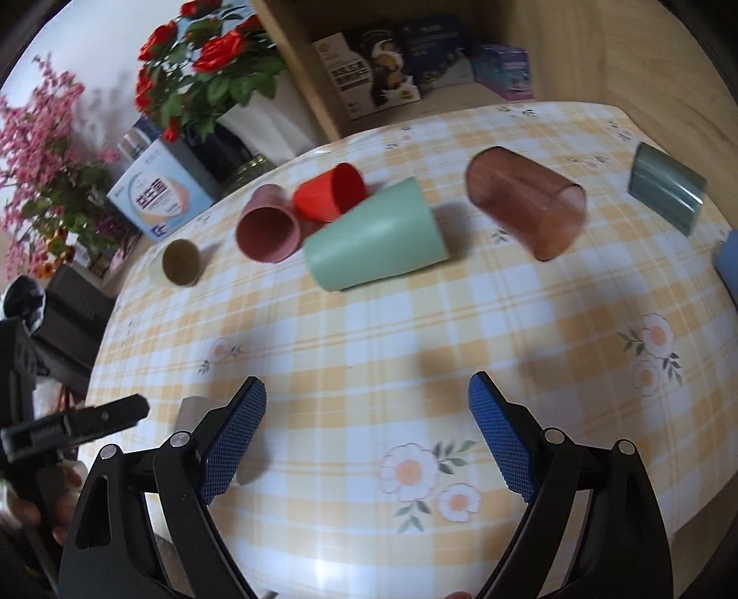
1. In this picture, how far from the camera is the spot at (x=419, y=525)? Use cm. Just the number.
13.6
2. The spot at (x=504, y=113) — depth? Use cm. Just the number.
34.2
3. whether the spot at (x=373, y=89) is farther from the viewer than the spot at (x=483, y=482)
(Y/N)
Y.
